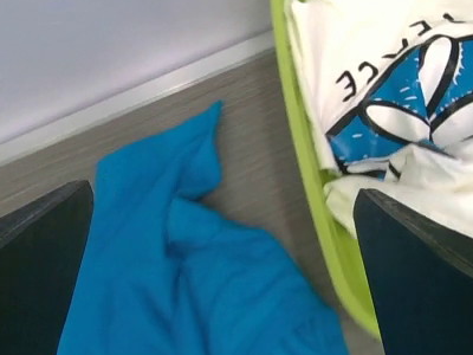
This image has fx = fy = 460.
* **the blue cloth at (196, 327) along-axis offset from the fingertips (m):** 0.05
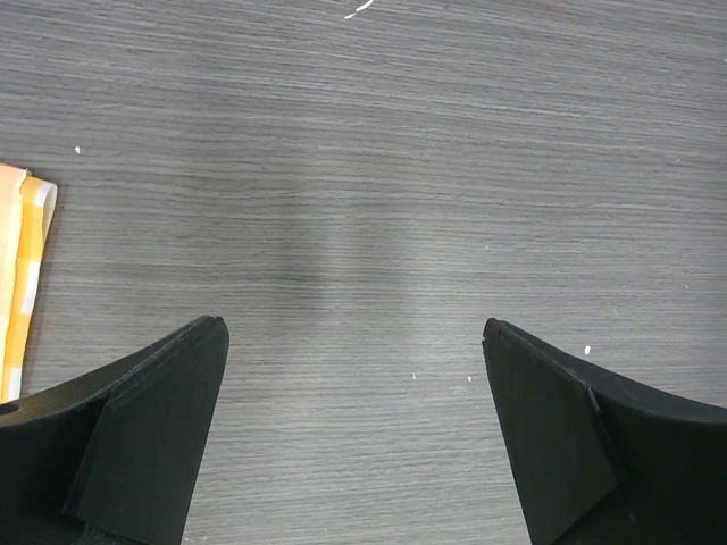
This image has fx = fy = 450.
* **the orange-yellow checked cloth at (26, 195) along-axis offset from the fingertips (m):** 0.08
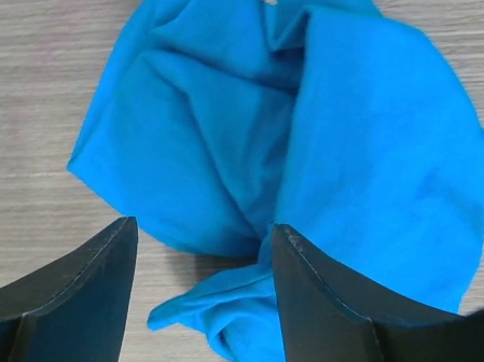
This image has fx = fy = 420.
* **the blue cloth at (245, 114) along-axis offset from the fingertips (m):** 0.06
